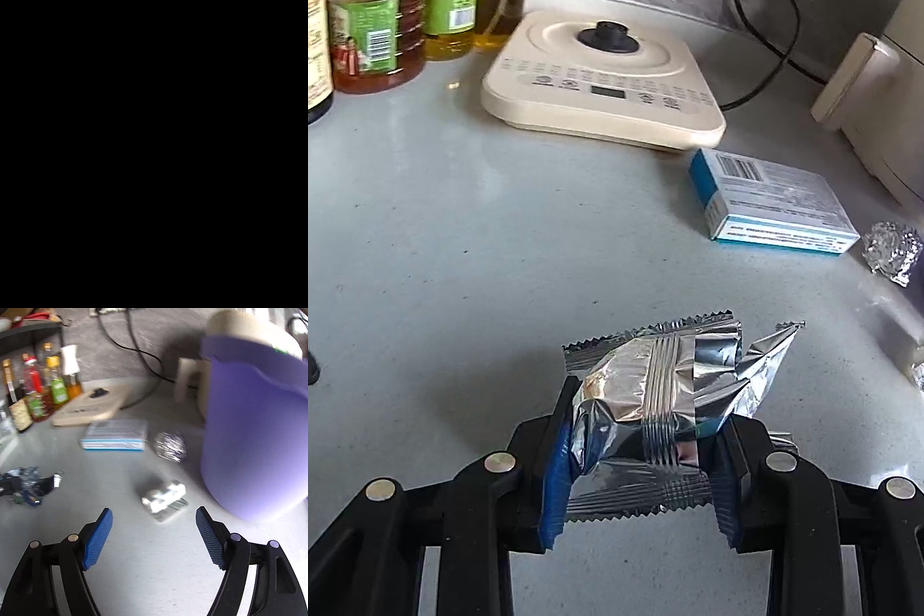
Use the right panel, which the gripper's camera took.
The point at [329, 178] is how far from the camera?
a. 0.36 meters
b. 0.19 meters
b
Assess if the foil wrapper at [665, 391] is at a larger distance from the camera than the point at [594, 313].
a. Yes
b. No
b
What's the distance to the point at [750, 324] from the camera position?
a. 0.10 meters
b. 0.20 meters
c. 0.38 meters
b
